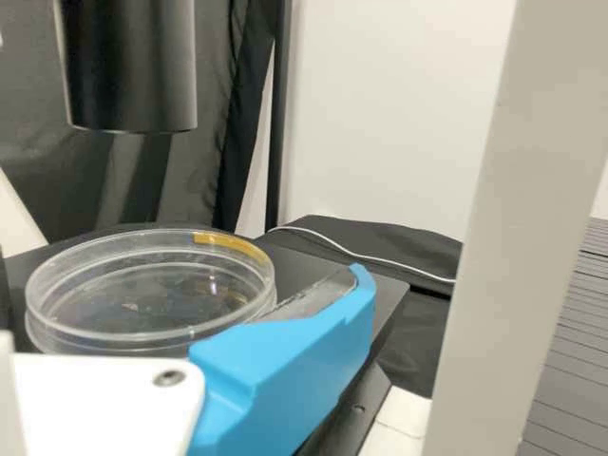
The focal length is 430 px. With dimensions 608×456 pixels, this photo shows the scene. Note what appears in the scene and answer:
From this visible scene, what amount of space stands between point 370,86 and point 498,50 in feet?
0.845

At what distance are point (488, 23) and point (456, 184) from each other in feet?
1.007

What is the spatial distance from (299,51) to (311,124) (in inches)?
6.60

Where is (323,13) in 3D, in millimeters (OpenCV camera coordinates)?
(43, -467, 940)

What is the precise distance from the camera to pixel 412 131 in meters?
0.920

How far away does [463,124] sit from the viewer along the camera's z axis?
2.825 feet

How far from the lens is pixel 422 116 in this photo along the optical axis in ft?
2.947

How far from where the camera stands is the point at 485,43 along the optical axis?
794mm

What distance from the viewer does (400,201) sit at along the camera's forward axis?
3.229 feet

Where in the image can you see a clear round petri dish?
(147, 290)

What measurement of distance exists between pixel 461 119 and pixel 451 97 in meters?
0.047

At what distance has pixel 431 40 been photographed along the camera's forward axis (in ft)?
2.759

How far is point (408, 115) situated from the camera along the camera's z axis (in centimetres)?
91.3

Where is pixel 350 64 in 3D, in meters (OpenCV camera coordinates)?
(0.102, -0.360, 0.946)

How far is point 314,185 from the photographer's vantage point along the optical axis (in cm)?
109.9
